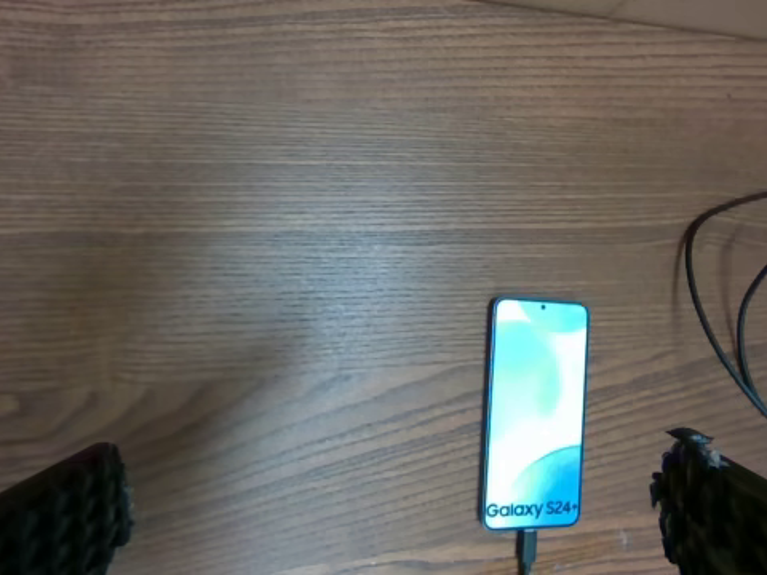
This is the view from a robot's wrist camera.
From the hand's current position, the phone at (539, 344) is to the right.
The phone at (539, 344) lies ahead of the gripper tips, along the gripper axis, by 24cm.
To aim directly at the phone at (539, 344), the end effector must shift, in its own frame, down.
